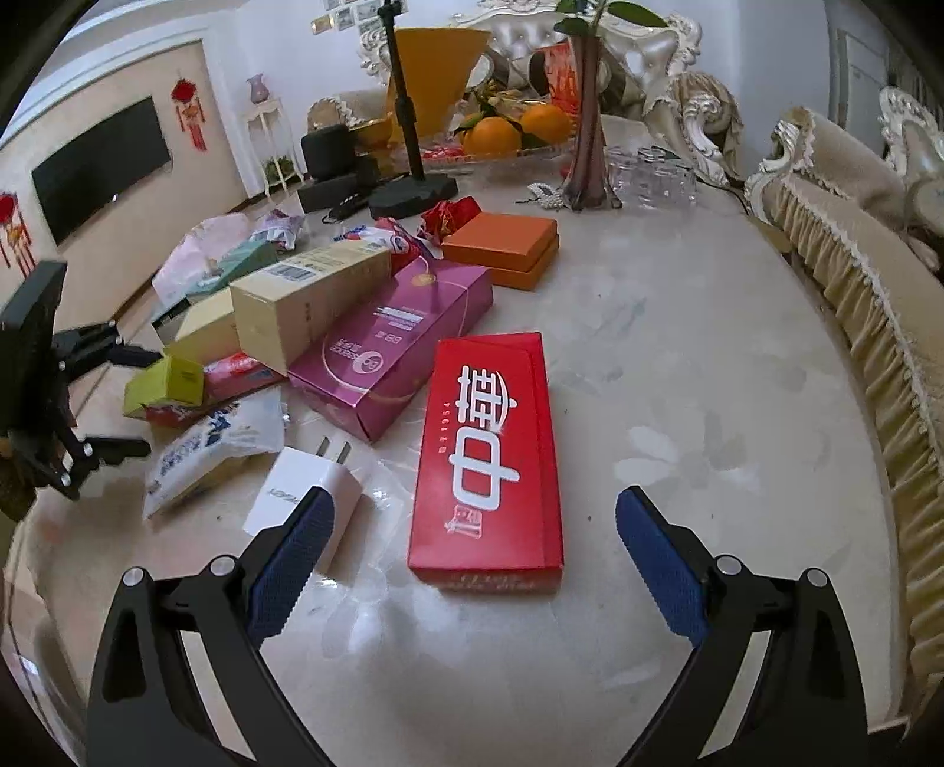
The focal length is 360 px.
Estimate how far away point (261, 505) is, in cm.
12.6
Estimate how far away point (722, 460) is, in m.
0.143
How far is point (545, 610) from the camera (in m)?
0.115
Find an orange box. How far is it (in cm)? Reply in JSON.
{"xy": [501, 242], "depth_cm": 24.3}
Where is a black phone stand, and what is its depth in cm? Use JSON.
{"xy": [412, 141], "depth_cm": 37.1}
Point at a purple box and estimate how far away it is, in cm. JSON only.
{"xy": [394, 349], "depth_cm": 17.6}
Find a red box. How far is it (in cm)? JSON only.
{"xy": [495, 453], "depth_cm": 12.2}
